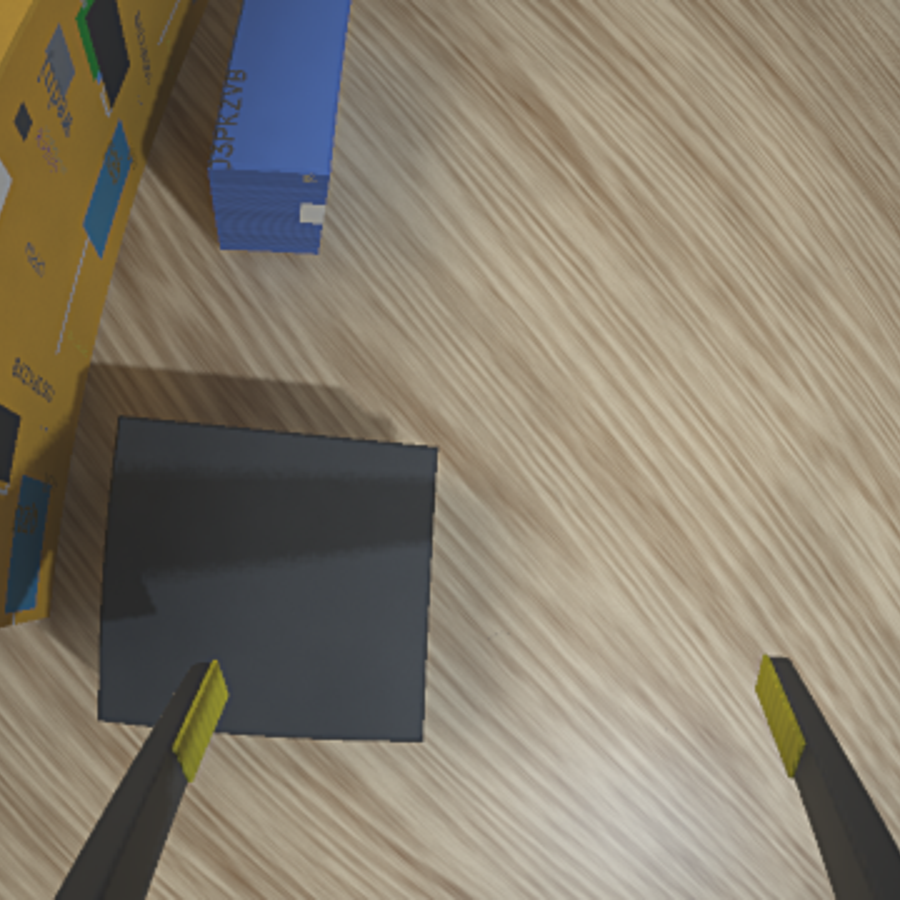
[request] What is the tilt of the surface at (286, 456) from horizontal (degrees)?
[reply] 0 degrees
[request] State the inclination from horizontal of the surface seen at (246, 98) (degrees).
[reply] 0 degrees
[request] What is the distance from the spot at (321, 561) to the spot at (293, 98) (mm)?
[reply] 94 millimetres
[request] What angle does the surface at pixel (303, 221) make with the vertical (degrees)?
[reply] 0 degrees
